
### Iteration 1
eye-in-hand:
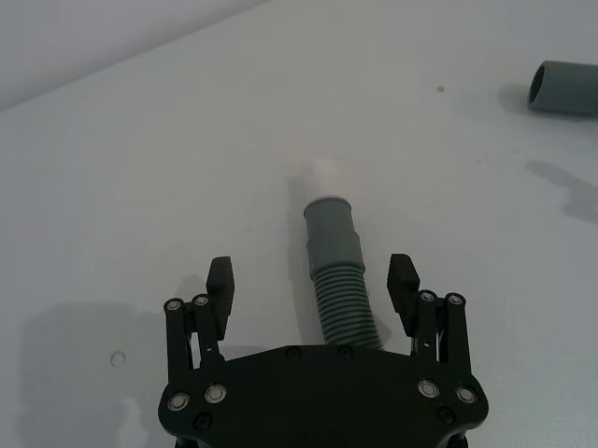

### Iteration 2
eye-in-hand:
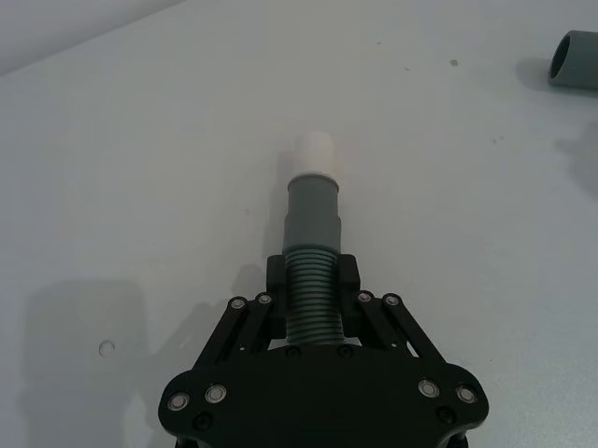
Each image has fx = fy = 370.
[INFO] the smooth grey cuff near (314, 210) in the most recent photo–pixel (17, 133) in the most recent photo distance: 22.8 cm
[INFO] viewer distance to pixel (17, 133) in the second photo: 25.4 cm
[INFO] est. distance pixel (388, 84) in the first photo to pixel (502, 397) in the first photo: 22.1 cm
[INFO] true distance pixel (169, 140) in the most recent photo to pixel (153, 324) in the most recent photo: 12.1 cm
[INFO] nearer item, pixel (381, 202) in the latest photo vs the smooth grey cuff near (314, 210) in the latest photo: the smooth grey cuff near (314, 210) in the latest photo
